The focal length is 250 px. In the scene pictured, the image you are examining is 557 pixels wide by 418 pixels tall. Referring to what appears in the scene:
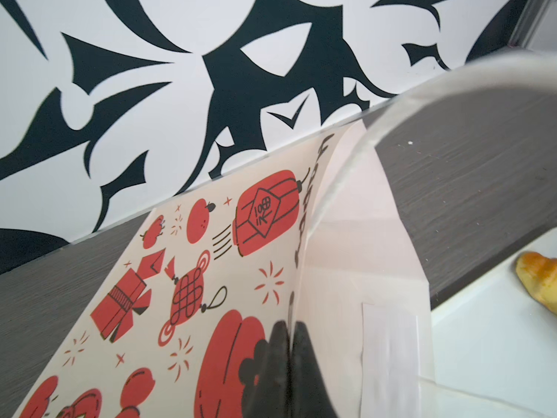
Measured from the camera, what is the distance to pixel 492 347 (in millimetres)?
247

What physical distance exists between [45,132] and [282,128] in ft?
1.129

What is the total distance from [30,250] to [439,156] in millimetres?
694

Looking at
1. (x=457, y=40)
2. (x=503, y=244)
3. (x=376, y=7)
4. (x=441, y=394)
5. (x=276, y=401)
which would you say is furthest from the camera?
(x=457, y=40)

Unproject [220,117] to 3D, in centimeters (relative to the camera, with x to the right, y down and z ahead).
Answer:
(-9.5, -14.2, 41.0)

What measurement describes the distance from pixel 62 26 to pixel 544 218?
61.5 centimetres

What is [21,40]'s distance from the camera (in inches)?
10.55

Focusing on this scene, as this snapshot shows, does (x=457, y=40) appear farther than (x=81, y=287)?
Yes

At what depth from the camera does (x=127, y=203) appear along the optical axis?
447 millimetres

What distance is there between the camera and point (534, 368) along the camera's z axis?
0.233m

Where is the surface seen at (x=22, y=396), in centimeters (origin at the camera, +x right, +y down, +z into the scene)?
(-29.2, 19.9, 30.8)

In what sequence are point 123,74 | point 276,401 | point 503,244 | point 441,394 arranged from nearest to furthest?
point 276,401
point 441,394
point 503,244
point 123,74

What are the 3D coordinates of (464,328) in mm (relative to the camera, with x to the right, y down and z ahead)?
(195, 117, 260)

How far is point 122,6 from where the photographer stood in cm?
27.8

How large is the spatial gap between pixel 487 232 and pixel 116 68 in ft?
1.682

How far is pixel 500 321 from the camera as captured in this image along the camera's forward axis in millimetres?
257

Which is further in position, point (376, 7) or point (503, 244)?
point (376, 7)

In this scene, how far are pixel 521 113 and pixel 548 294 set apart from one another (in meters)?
0.325

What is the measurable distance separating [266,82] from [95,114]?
0.249 m

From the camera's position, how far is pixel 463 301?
272 millimetres

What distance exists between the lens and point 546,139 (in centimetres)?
37.3

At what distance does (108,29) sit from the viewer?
287 millimetres

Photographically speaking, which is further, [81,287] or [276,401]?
[81,287]
